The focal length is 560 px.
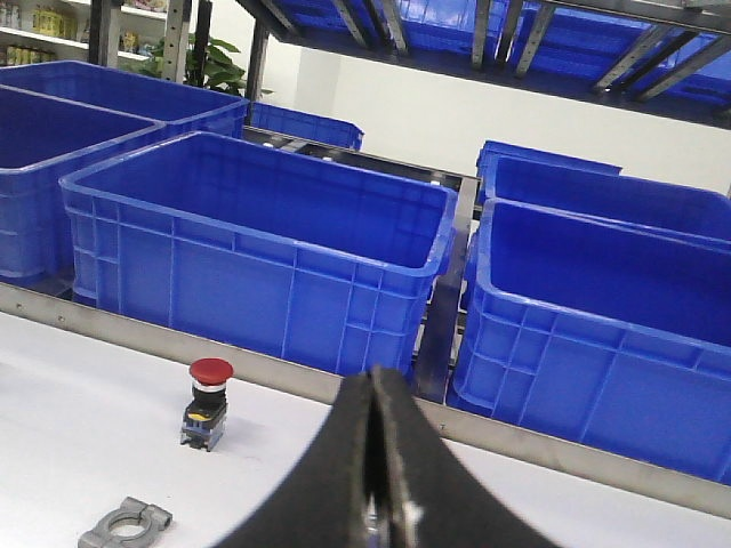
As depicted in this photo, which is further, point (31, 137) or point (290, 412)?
point (31, 137)

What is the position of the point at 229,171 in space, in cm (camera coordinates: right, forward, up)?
(-21.0, 89.1, 14.1)

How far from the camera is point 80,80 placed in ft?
4.051

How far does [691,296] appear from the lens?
0.802 meters

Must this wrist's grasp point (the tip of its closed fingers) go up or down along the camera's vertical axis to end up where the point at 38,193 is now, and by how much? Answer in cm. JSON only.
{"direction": "up", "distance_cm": 11.1}

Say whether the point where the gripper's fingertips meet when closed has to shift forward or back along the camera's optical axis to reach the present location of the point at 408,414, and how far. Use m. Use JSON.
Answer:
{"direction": "back", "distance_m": 0.024}

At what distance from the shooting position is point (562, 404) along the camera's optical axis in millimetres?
579

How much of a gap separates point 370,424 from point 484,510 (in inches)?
1.11

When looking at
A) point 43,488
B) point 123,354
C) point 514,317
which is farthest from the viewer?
point 123,354

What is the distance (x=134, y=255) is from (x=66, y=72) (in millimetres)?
801

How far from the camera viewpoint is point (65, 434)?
1.649 ft

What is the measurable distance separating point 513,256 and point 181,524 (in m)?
0.585

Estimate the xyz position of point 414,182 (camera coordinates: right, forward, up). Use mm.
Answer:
(77, 830, 117)

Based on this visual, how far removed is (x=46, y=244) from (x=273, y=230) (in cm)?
32.3

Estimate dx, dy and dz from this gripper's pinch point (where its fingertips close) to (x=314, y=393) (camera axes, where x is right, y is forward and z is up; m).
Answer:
(-0.056, 0.514, -0.116)

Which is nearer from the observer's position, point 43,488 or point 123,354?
point 43,488

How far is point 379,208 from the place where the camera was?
2.804 ft

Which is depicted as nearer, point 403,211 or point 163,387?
point 163,387

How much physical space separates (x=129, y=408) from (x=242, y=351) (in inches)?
5.13

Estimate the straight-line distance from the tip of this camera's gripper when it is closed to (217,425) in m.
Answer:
0.439

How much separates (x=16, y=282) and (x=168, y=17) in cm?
124.8

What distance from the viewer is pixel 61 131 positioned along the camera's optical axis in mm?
932

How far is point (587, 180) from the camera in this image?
1.072 meters

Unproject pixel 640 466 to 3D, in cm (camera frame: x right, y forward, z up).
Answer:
(28.0, 57.3, -20.7)

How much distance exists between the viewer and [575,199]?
1081 mm

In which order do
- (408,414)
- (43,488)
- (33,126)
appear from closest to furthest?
1. (408,414)
2. (43,488)
3. (33,126)

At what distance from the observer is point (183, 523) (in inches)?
17.06
